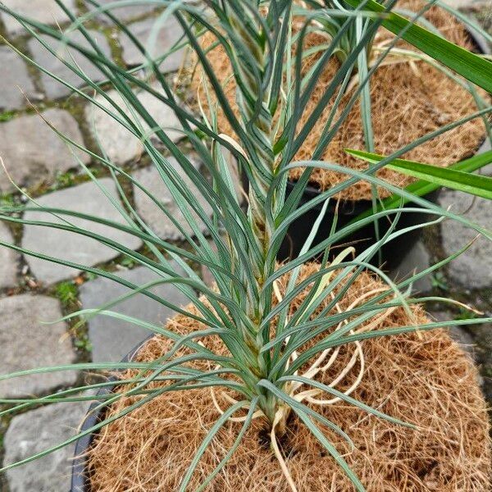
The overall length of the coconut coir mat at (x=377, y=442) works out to 27.8 centimetres.
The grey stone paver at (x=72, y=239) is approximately 11.6 centimetres in width.
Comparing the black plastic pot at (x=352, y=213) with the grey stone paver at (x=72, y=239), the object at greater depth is the grey stone paver.
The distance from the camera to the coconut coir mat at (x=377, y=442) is 63.2 centimetres.
